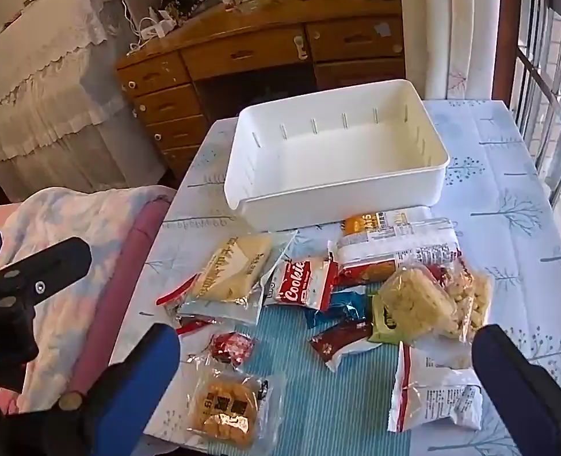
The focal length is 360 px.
Find the distance between point 179,20 and the camera.
Answer: Depth: 1.362 metres.
Let me know the depth of point 390,44.
Answer: Depth: 0.998 metres.
Point 294,312 — depth?
Answer: Point 294,312 sits about 0.430 metres away.
Which is the closer of the two, point 84,199 or point 144,329?
Answer: Point 144,329 sits closer.
